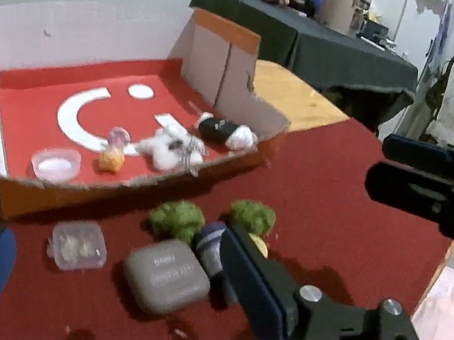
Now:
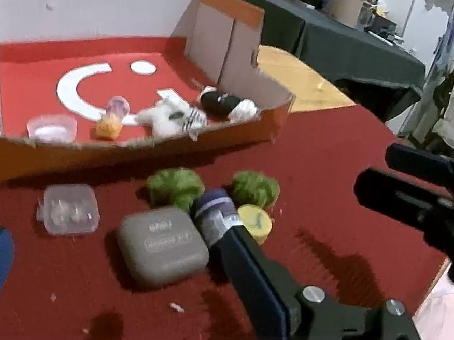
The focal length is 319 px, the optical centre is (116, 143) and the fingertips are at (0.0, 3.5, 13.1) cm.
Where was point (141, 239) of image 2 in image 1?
[147, 273]
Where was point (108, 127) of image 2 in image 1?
[111, 160]
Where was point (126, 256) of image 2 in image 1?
[133, 288]
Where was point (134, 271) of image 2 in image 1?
[141, 302]
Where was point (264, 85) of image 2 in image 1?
[260, 109]
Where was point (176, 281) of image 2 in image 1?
[180, 310]
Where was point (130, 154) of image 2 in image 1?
[133, 190]
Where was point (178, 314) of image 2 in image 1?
out of view
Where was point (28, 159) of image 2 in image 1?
[37, 199]
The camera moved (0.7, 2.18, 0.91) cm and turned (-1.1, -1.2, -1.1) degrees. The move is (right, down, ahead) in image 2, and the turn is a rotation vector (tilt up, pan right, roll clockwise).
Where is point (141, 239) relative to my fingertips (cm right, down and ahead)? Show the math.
In image 1: (147, 273)
Lens distortion: too large to triangulate
Depth ≈ 17.5 cm
Right of the camera = (x - centre x) × depth / focal length = (141 - 116) × 17.5 / 319 = 1.4 cm
Down from the camera = (y - centre y) × depth / focal length = (239 - 143) × 17.5 / 319 = 5.3 cm
From the fingertips = (right, down, depth) - fingertips = (1.4, 5.3, 17.5) - (0.0, 3.5, 13.1) = (1.4, 1.8, 4.4) cm
Between the fingers? no
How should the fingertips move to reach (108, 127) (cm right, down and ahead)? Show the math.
In image 1: (111, 160)
Lens distortion: small
Without the rotation = (111, 160) rotated by (1.1, 1.2, 1.1) degrees = (117, 154)
Shift in y = 154 - 127 = 27 px
Pixels from centre = 154 - 143 = 11 px
Depth = (focal length × move down - pixels from centre × move ahead) / shift = (319 × 2.18 - 11 × 0.91) / 27 = (695.42 - 10.01) / 27 = 685.41 / 27 = 25.4 cm
Right of the camera = (x - centre x) × depth / focal length = (108 - 116) × 25.4 / 319 = -0.6 cm
Down from the camera = (y - centre y) × depth / focal length = (127 - 143) × 25.4 / 319 = -1.3 cm
From the fingertips = (right, down, depth) - fingertips = (-0.6, -1.3, 25.4) - (0.0, 3.5, 13.1) = (-0.6, -4.8, 12.3) cm
Between the fingers? no
